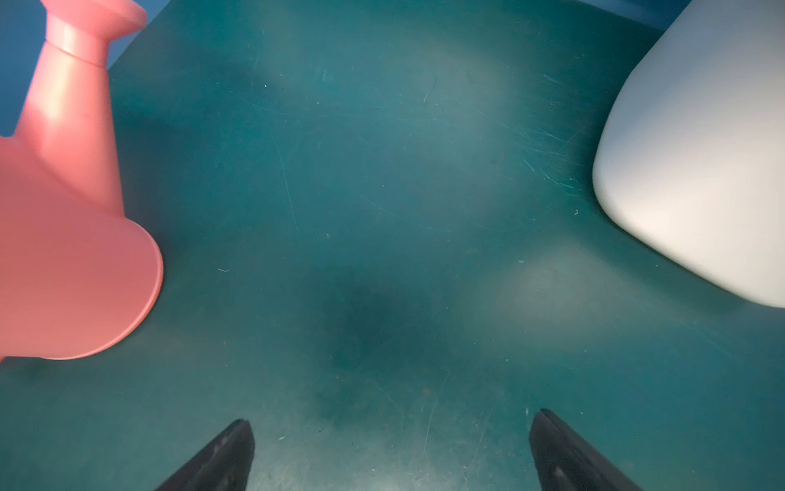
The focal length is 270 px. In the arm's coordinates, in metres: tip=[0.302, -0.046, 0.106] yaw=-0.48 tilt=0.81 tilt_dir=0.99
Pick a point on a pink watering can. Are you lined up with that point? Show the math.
Pink watering can: pixel (80, 260)
Spot straight below the gripper: (368, 396)
Gap right in the picture ≈ -0.150 m
Gap up in the picture ≈ 0.066 m
Picture right, in the arm's axes = (cos(yaw), sin(yaw)) = (cos(-0.48), sin(-0.48)) = (0.887, -0.462)
Picture up, in the arm's axes = (-sin(yaw), cos(yaw)) = (0.462, 0.887)
Move = gap right × picture right + gap up × picture up = -0.150 × (0.887, -0.462) + 0.066 × (0.462, 0.887) = (-0.103, 0.128) m
Target = tip + move = (0.302, -0.046) + (-0.103, 0.128) = (0.199, 0.082) m
Distance to move = √((-0.103)² + 0.128²) = 0.164 m
Lined up (within 0.02 m)? 0.164 ≥ 0.02, so no
